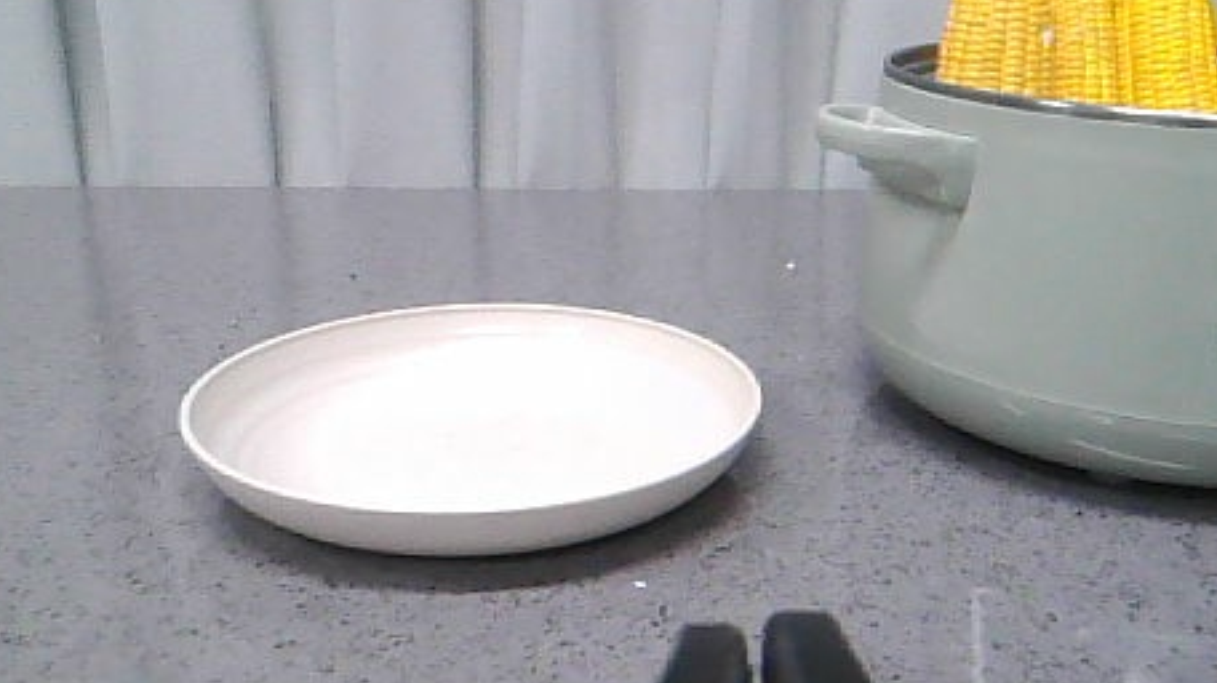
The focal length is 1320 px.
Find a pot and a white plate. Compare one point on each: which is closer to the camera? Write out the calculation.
Pot: at (1140, 294), depth ~ 42.5 cm
White plate: at (441, 428), depth ~ 48.8 cm
Comparison: 42.5 < 48.8
Closer to the camera: pot
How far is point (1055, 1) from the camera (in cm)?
53.9
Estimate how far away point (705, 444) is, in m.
0.47
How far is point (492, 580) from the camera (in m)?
0.40
